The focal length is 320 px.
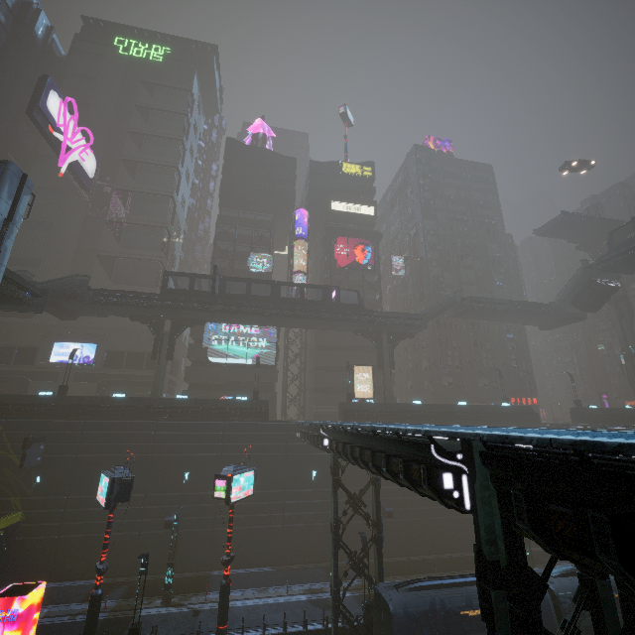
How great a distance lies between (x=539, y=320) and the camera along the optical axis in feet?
151

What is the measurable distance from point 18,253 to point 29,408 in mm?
30068

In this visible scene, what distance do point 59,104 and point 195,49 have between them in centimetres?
3708

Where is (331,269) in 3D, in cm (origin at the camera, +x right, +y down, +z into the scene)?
(218, -728, 4806)

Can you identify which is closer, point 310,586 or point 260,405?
point 310,586

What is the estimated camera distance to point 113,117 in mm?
55125

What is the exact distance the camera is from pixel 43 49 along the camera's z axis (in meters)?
59.4

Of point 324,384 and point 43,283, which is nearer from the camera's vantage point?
point 43,283

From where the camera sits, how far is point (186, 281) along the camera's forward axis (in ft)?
239

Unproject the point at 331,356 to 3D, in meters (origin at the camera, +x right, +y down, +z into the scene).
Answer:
(2.06, 5.61, 45.44)

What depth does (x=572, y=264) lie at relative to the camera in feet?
255

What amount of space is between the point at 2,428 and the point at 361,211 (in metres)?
51.3

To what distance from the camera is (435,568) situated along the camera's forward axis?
27812 millimetres

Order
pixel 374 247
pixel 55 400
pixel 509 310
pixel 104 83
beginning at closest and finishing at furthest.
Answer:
1. pixel 55 400
2. pixel 509 310
3. pixel 374 247
4. pixel 104 83

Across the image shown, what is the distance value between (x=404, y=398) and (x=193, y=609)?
42929 mm

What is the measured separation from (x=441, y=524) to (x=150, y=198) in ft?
198

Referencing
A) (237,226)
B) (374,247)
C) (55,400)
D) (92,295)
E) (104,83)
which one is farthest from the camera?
(104,83)

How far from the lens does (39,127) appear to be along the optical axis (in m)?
39.3

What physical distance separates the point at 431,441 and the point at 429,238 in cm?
5168

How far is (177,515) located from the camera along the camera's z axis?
76.5ft

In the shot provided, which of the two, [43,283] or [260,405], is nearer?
[43,283]

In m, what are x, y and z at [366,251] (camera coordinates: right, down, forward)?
(7.72, -10.36, 49.88)

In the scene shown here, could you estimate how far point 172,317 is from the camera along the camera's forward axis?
117 feet
